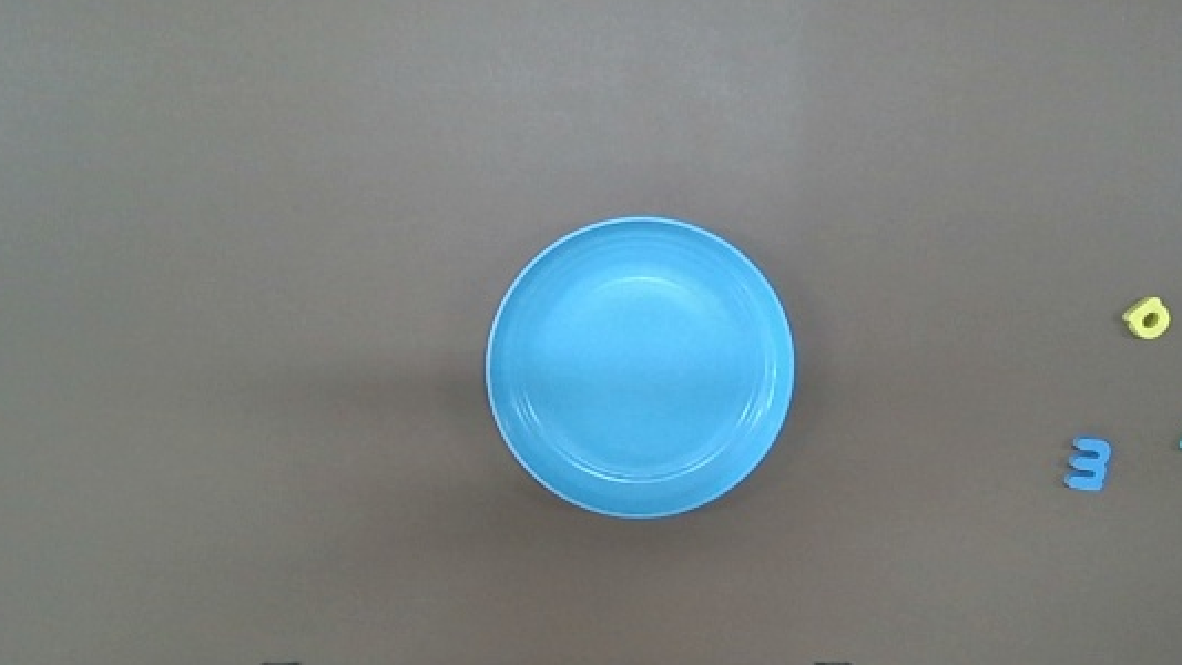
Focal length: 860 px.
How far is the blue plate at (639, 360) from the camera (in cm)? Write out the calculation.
True span ≈ 19.6 cm
Edges: (486, 367), (792, 367)
Apparent span = 792 - 486 = 306 px
Distance from the camera = focal length · true span / apparent span = 860 · 19.6 / 306 = 55.1 cm
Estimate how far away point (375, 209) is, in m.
0.551
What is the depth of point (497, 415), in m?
0.552
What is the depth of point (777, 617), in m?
0.608
